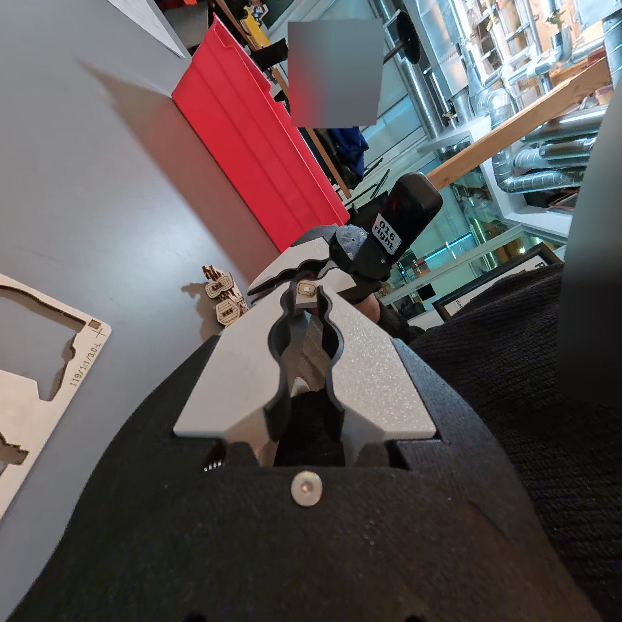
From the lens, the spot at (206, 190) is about 11.8 in away.
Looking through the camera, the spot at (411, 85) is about 187.8 in away.
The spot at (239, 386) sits 3.0 in from the camera.
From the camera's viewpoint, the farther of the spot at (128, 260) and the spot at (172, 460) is the spot at (128, 260).
